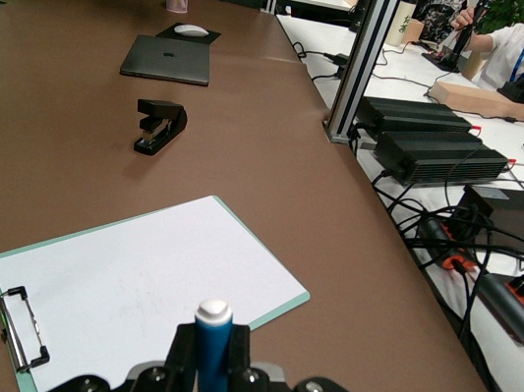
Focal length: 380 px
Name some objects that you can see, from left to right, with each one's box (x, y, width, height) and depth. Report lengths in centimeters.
- dark gray laptop: [120, 35, 89, 50], 98.7 cm
- black stapler: [134, 99, 53, 56], 65.8 cm
- black mouse pad: [155, 23, 65, 21], 121.9 cm
- white computer mouse: [174, 25, 34, 12], 122.8 cm
- brown cardboard box: [401, 19, 24, 25], 175.0 cm

